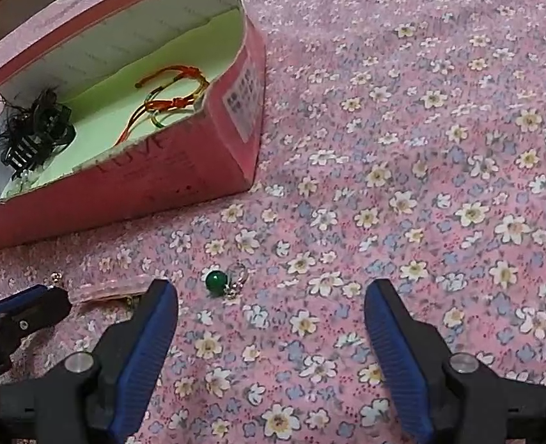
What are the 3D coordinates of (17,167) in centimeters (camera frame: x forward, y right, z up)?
(30.4, -23.6, 4.5)

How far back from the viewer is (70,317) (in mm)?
185

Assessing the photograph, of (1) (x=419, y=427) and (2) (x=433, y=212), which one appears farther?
(2) (x=433, y=212)

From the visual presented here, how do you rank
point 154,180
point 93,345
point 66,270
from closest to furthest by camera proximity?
point 93,345 < point 154,180 < point 66,270

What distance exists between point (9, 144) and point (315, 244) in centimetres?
30.7

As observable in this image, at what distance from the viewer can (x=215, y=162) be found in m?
0.183

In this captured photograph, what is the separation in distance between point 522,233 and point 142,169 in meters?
0.167

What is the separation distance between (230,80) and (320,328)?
0.121 meters

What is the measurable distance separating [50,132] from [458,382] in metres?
0.350

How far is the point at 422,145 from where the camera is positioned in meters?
0.158

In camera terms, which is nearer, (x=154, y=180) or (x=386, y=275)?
(x=386, y=275)

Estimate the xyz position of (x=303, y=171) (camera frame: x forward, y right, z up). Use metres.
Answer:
(0.182, 0.014, 0.024)

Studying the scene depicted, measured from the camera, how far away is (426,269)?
12.8 cm

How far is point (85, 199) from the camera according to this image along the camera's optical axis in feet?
0.653

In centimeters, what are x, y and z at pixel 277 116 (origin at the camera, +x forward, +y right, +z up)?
(21.8, 0.3, 6.0)

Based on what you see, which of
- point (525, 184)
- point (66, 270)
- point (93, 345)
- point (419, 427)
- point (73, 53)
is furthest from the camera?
point (73, 53)

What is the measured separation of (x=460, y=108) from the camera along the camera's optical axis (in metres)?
0.160

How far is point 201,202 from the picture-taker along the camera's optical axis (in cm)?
20.3

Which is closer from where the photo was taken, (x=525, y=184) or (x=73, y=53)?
(x=525, y=184)

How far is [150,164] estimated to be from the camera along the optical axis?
0.591 ft

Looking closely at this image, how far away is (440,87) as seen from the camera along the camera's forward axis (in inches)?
6.80

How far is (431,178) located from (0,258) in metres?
0.298

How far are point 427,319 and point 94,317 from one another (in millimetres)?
151
